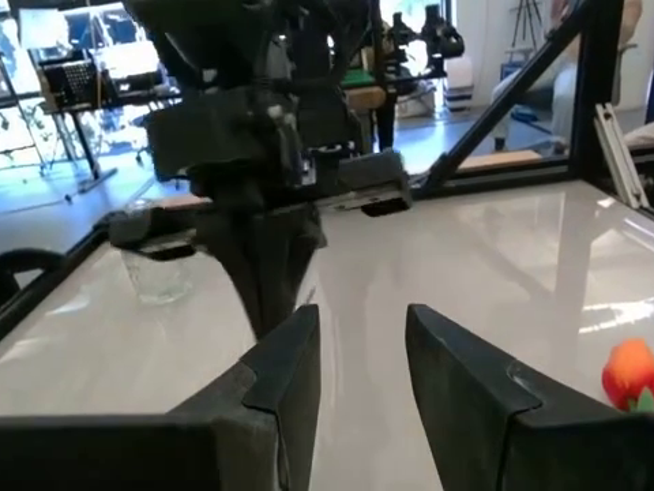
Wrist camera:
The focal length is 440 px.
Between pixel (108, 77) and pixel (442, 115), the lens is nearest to pixel (108, 77).
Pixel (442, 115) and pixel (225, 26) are 482.9cm apart.
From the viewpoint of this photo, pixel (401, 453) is 27.5cm away.
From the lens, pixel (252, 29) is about 22.3cm away.
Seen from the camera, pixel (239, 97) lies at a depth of 20.2cm.
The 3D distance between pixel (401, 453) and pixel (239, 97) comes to 22.8cm.
